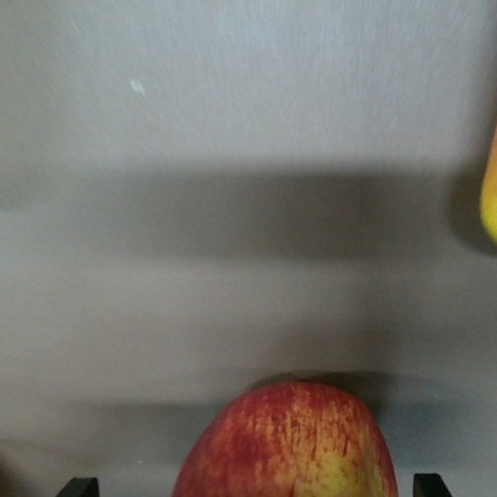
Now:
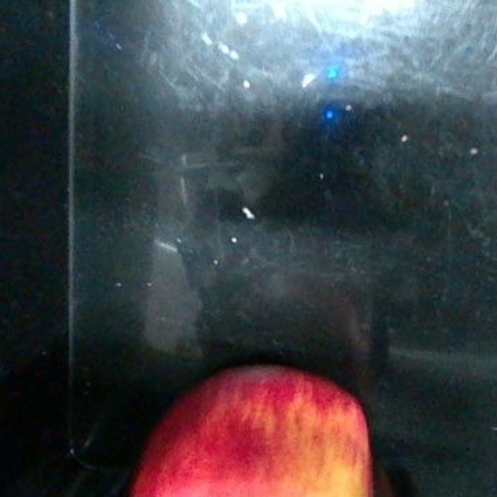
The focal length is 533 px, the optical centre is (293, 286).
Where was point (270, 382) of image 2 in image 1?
moved
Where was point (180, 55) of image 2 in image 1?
out of view
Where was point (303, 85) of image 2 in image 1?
out of view
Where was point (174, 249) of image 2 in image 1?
out of view
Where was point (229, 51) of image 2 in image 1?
out of view
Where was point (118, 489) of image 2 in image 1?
on the gripper
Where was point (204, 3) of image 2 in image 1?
out of view
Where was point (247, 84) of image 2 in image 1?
out of view
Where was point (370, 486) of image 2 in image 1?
on the gripper
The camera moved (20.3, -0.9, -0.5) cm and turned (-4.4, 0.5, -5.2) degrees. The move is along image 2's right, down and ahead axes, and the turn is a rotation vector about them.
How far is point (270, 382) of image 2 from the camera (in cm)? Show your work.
Match in image 1: it moved, so can't triangulate
Depth ≈ 15.3 cm
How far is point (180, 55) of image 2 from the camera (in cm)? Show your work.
Match in image 1: out of view, so can't triangulate
Depth ≈ 14.0 cm
